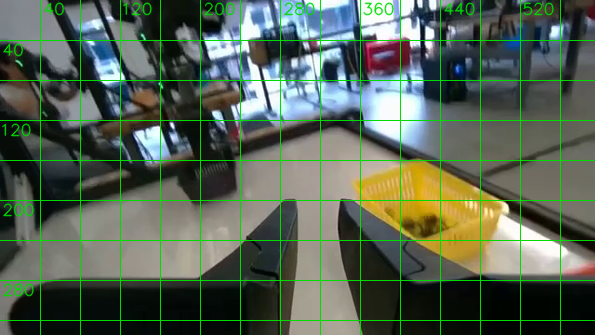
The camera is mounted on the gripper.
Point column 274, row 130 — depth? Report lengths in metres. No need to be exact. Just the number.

0.82

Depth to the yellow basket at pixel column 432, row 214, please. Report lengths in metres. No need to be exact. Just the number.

0.41

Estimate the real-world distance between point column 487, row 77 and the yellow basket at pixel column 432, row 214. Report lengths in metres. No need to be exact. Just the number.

4.20

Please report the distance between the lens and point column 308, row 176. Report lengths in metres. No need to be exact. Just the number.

0.58

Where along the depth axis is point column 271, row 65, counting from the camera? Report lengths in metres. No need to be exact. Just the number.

3.37

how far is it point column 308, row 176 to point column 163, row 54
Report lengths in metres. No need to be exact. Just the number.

0.35

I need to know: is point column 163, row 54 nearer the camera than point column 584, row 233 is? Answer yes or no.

no

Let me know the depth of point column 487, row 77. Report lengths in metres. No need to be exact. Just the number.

3.76

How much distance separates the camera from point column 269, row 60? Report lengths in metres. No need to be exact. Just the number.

3.33

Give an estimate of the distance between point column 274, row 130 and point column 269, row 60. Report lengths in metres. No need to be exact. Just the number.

2.74

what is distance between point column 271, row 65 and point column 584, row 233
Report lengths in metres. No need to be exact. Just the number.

3.33

